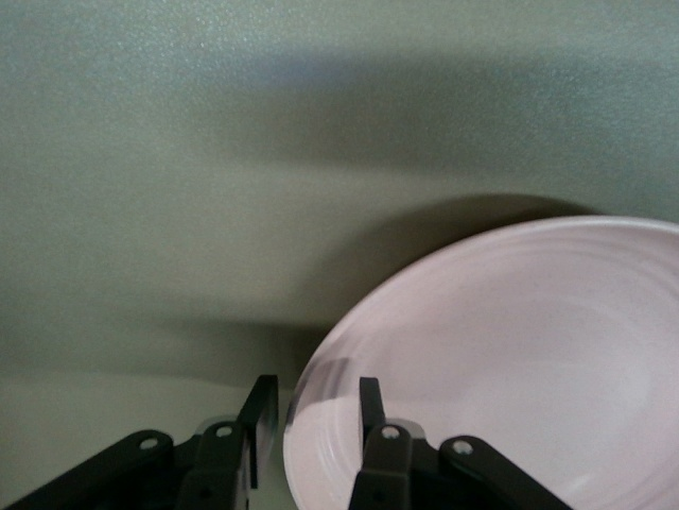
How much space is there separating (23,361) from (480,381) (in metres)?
0.19

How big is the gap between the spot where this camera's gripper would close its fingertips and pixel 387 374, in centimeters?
3.3

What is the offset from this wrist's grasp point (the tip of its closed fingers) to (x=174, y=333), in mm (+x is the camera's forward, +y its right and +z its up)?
(3, -58, 32)

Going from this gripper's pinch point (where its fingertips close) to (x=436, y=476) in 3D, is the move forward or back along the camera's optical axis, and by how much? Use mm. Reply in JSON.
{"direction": "back", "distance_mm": 58}

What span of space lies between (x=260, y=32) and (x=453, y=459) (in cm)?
13.3

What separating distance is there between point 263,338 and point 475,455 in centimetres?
9.4

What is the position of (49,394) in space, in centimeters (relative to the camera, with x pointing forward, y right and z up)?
(18.1, -13.0, -6.0)

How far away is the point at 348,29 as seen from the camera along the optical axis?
0.12m

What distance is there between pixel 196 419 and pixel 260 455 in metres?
0.07

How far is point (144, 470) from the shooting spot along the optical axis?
0.337ft

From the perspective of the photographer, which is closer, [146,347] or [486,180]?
[486,180]

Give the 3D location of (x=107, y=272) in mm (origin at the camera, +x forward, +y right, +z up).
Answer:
(157, -90, -5)

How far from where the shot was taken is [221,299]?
0.16 m

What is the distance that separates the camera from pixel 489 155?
13.9cm

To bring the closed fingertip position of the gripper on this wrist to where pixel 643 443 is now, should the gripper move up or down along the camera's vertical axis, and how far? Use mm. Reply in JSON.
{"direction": "down", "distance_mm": 22}

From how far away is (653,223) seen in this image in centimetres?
12.7

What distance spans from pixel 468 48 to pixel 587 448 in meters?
0.18

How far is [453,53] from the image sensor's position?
126 millimetres

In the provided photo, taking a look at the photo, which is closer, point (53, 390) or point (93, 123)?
point (93, 123)

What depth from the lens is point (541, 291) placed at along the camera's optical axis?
0.15 metres

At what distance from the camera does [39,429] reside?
0.19m

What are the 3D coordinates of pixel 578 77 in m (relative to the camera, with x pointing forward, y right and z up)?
(0.129, 0.074, 0.058)

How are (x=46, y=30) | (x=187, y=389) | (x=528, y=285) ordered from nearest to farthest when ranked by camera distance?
(x=46, y=30)
(x=528, y=285)
(x=187, y=389)

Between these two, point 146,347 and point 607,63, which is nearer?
point 607,63

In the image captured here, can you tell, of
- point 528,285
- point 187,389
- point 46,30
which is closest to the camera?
point 46,30

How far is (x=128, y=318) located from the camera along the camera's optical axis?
0.541 ft

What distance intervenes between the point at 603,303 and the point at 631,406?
58 mm
